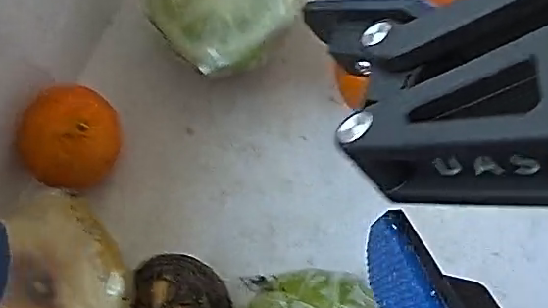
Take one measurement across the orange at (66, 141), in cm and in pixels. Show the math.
Physical size: about 3.7 cm
Edge pixels: (52, 186), (85, 87)
Apparent size = sqrt((85 - 52)^2 + (186 - 87)^2) = 104 px
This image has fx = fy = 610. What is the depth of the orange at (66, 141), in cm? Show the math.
Distance = focal length * physical size / apparent size = 610 * 3.7 / 104 = 21.7 cm
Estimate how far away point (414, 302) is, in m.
0.089
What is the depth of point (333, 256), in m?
0.209
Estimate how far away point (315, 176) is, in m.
0.226
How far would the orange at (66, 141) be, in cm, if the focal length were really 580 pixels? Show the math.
Distance = focal length * physical size / apparent size = 580 * 3.7 / 104 = 20.6 cm
